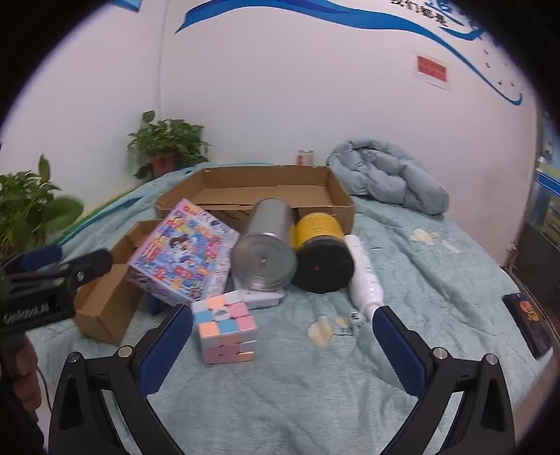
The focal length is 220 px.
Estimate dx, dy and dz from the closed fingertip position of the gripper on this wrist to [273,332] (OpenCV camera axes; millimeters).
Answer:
(-11, 80, 132)

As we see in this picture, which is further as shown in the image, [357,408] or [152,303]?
[152,303]

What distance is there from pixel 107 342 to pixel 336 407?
0.31 m

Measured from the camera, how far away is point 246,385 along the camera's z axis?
202 millimetres

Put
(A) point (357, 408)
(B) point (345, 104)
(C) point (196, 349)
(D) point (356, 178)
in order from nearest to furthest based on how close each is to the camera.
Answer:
(A) point (357, 408)
(C) point (196, 349)
(D) point (356, 178)
(B) point (345, 104)

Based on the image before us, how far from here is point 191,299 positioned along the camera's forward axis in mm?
239

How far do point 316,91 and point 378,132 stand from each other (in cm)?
37.7

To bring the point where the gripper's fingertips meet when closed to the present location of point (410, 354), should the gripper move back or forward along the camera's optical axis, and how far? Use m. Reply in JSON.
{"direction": "back", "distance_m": 0.065}

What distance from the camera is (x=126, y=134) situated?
798 millimetres

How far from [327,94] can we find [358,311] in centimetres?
103.4

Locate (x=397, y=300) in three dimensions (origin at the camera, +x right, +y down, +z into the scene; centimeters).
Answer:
(19.6, 9.8, 31.6)

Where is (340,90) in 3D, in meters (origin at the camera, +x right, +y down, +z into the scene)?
(0.296, -0.758, 0.858)

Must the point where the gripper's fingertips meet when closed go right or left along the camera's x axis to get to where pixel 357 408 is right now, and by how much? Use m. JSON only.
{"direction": "right", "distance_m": 0.082}

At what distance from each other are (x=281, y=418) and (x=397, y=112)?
1.25 metres

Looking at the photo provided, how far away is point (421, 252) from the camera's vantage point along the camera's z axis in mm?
404

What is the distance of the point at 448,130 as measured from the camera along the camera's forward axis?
0.82 metres

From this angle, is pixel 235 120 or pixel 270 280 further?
pixel 235 120

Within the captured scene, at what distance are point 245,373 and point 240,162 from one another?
3.613 ft

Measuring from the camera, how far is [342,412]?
0.17 meters

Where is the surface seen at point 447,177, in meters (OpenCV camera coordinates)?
(0.971, -0.379, 0.945)

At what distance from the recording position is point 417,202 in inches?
22.52

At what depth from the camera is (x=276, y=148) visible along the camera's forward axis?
1.06 metres

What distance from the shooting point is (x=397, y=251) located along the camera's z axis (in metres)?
0.43

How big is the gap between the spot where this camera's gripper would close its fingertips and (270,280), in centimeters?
15.0

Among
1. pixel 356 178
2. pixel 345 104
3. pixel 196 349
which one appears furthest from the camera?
pixel 345 104

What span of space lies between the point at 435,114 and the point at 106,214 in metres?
1.62

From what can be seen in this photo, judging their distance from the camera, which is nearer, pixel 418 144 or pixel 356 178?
pixel 356 178
